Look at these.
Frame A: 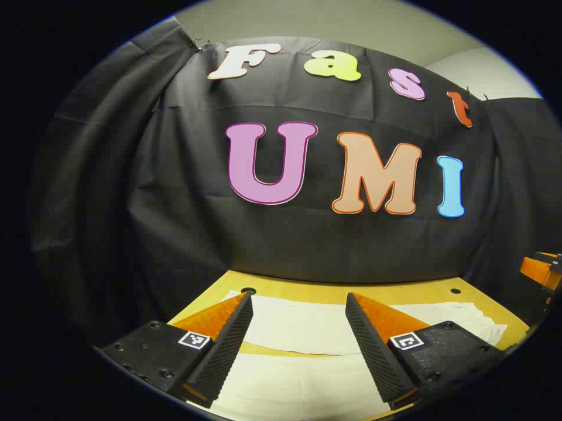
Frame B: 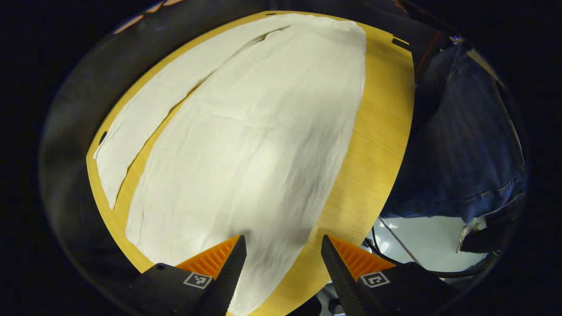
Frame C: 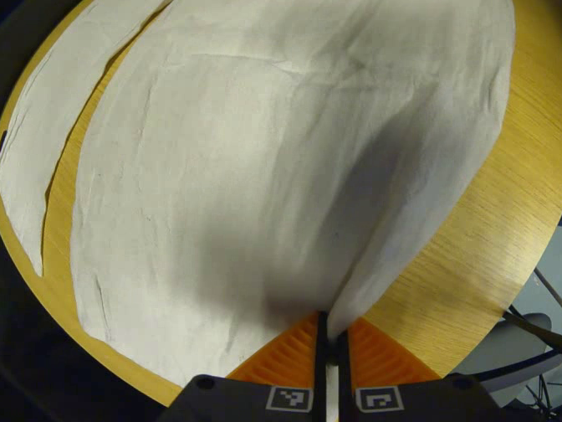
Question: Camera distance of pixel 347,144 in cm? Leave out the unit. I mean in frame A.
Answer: 48.8

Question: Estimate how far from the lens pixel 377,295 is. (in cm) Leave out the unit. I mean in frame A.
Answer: 48.6

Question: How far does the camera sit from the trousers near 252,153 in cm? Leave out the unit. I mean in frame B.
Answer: 17.8

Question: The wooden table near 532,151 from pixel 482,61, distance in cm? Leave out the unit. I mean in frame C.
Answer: 6.5

